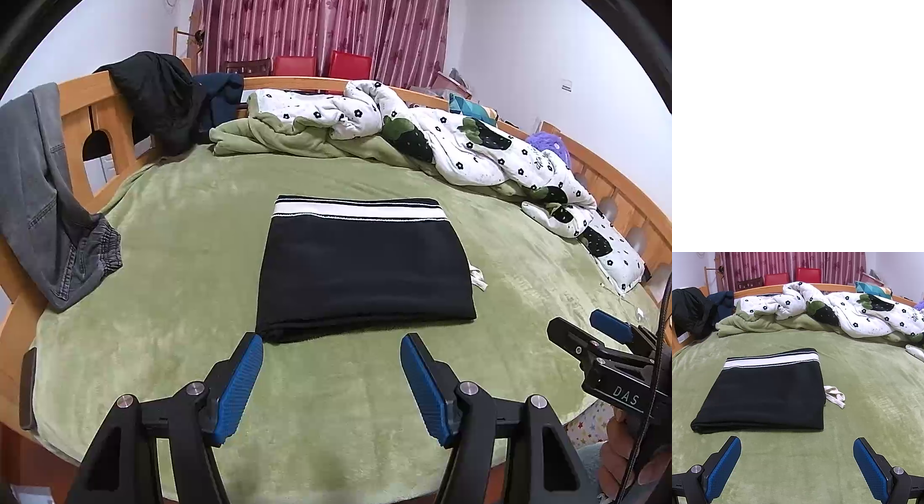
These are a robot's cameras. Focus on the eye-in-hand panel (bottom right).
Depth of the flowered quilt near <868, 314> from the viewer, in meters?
0.689 meters
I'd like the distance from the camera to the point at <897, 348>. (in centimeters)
66.6 centimeters
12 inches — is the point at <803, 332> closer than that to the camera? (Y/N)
N
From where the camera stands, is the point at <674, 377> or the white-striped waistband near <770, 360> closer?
the white-striped waistband near <770, 360>
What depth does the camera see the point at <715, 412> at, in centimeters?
31.9 centimeters
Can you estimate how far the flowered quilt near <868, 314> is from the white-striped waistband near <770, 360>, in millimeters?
586 millimeters
